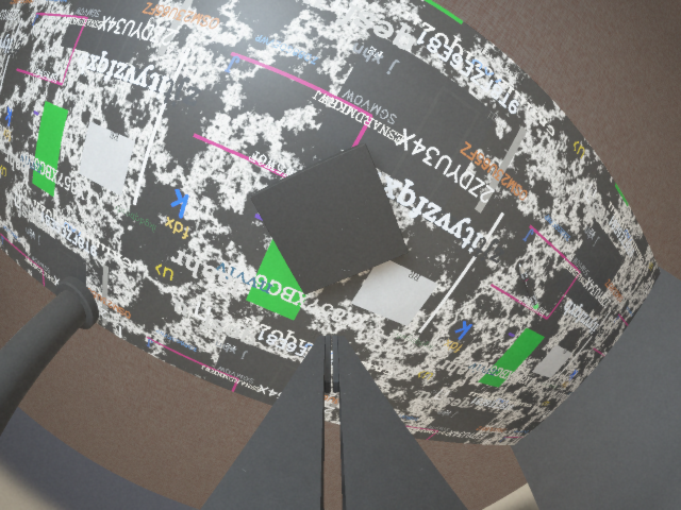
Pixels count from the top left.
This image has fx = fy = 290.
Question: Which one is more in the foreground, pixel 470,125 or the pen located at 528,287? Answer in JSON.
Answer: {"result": "pixel 470,125"}

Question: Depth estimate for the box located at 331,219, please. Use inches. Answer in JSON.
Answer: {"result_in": 10.7}

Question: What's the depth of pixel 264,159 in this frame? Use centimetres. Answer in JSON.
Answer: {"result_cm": 27.2}

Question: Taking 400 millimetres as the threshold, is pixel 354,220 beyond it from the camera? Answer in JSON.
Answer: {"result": false}

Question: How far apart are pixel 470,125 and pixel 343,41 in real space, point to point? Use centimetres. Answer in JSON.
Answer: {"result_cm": 15.7}

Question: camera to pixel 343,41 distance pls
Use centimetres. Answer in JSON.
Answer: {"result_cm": 22.7}

